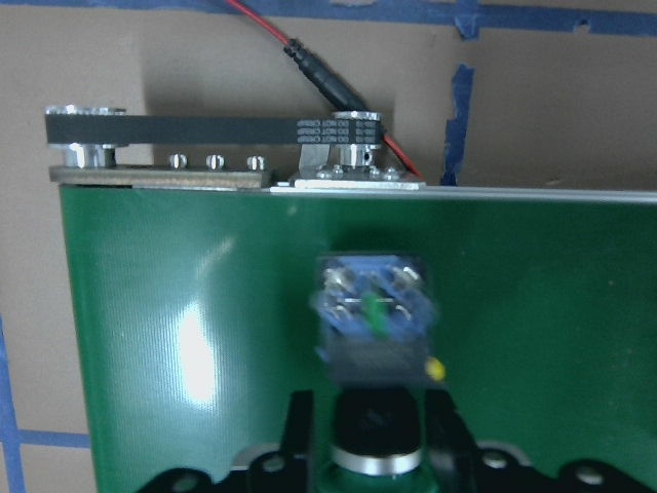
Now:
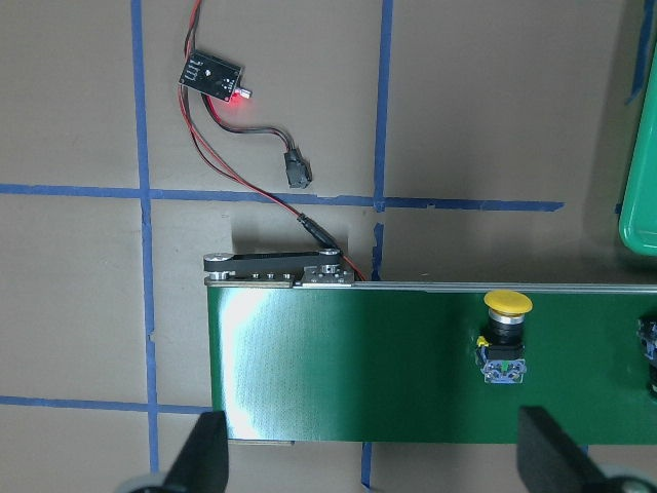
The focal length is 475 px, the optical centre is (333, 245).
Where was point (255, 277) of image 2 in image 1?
[177, 165]
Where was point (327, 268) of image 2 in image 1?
[355, 152]
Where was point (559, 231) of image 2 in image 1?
out of view
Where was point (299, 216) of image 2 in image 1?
[289, 43]
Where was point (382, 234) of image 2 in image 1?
[470, 92]
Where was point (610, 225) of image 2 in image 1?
out of view
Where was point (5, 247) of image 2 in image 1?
out of view
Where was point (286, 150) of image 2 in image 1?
out of view
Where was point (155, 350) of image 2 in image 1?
[4, 330]
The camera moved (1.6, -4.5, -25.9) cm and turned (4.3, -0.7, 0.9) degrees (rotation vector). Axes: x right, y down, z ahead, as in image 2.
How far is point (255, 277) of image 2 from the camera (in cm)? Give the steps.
In image 1: (177, 165)
Lens distortion: small
Without the rotation = (177, 165) rotated by (-4.3, 0.7, -0.9) degrees = (184, 204)
Shift in y = 204 - 277 = -73 px
Pixels from centre = 204 - 245 = -41 px
Depth = (focal length · move down - pixels from centre · move ahead) / shift = (475 · (-4.5) - (-41) · (-25.9)) / (-73) = (-2137.5 - 1061.9) / (-73) = -3199.4 / (-73) = 43.8 cm
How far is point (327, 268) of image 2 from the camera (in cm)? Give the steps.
In image 1: (355, 152)
Lens distortion: small
Without the rotation = (355, 152) rotated by (-4.3, 0.7, -0.9) degrees = (359, 188)
Shift in y = 188 - 268 = -80 px
Pixels from centre = 188 - 245 = -57 px
Depth = (focal length · move down - pixels from centre · move ahead) / shift = (475 · (-4.5) - (-57) · (-25.9)) / (-80) = (-2137.5 - 1476.3) / (-80) = -3613.8 / (-80) = 45.2 cm
